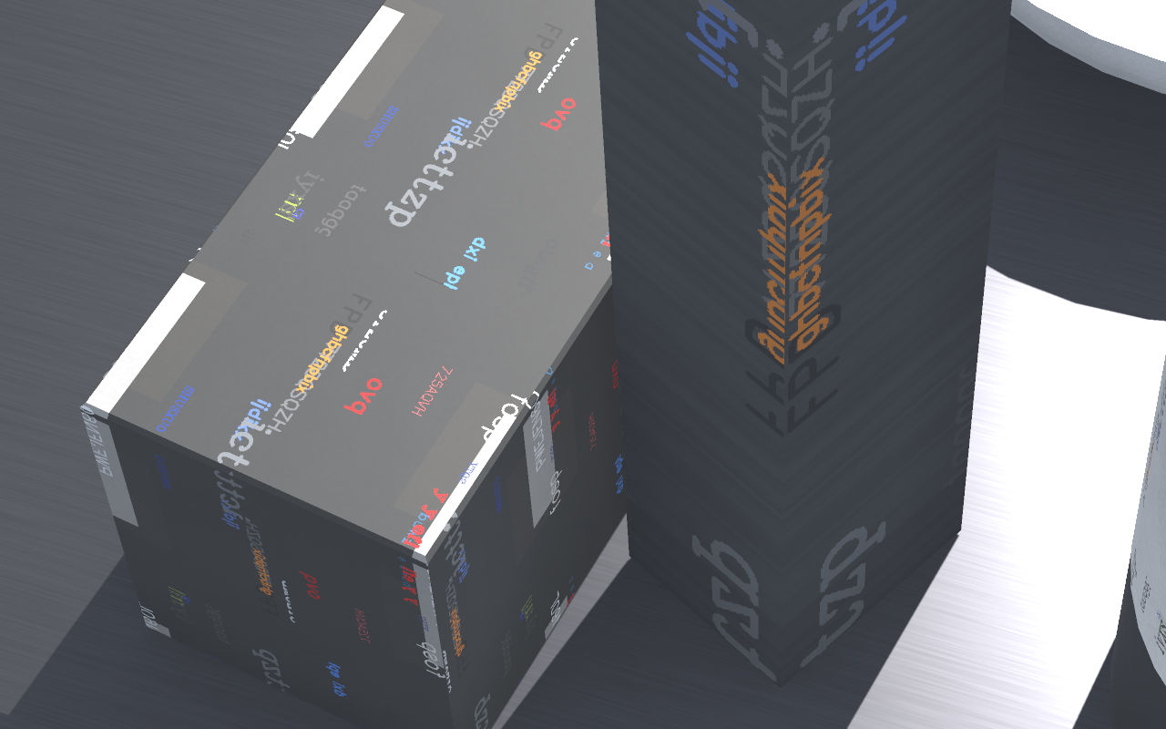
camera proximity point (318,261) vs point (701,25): point (701,25)
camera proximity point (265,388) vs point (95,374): point (265,388)
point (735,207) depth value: 471mm
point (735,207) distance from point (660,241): 29mm
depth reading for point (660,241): 498mm
